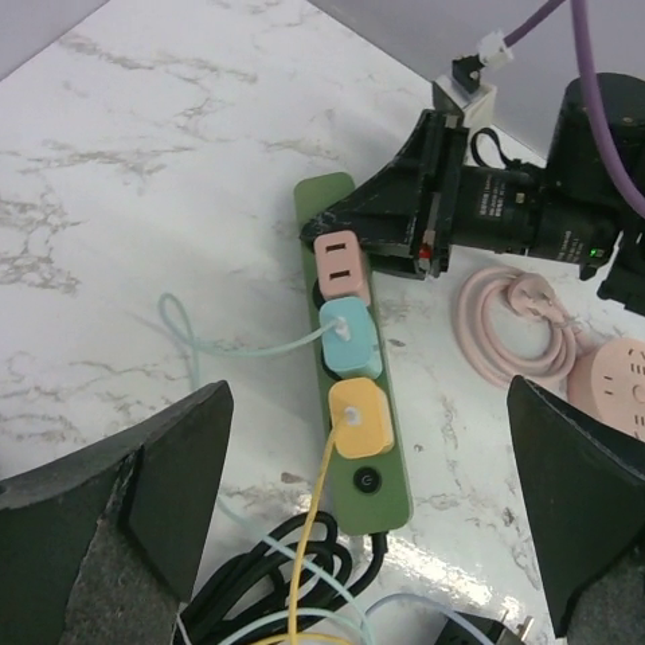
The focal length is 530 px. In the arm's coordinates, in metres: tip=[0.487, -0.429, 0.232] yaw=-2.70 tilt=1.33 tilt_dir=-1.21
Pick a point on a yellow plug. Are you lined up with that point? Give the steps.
Yellow plug: at (360, 415)
Where the gripper would land if it went straight down: (269, 490)
Error right in the picture ≈ 0.036 m
Error up in the picture ≈ 0.029 m
Picture right, in the arm's axes = (cos(yaw), sin(yaw)) = (cos(-2.70), sin(-2.70)) = (-0.904, -0.427)
Picture up, in the arm's axes = (-sin(yaw), cos(yaw)) = (0.427, -0.904)
Move = error right × picture right + error up × picture up = 0.036 × (-0.904, -0.427) + 0.029 × (0.427, -0.904) = (-0.020, -0.042) m
Goal = tip + move = (0.487, -0.429) + (-0.020, -0.042) = (0.467, -0.471) m
Length of the move = √((-0.020)² + (-0.042)²) = 0.047 m
Lined up (within 0.02 m)? 0.047 ≥ 0.02, so no
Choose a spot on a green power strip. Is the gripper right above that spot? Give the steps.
Green power strip: at (370, 489)
Where the gripper would land if it went straight down: (269, 490)
Error right in the picture ≈ 0.058 m
Error up in the picture ≈ -0.002 m
Picture right, in the arm's axes = (cos(yaw), sin(yaw)) = (cos(-2.70), sin(-2.70)) = (-0.904, -0.427)
Picture up, in the arm's axes = (-sin(yaw), cos(yaw)) = (0.427, -0.904)
Move = error right × picture right + error up × picture up = 0.058 × (-0.904, -0.427) + (-0.002) × (0.427, -0.904) = (-0.053, -0.023) m
Goal = tip + move = (0.487, -0.429) + (-0.053, -0.023) = (0.434, -0.452) m
Length of the move = √((-0.053)² + (-0.023)²) = 0.058 m
Lined up (within 0.02 m)? 0.058 ≥ 0.02, so no
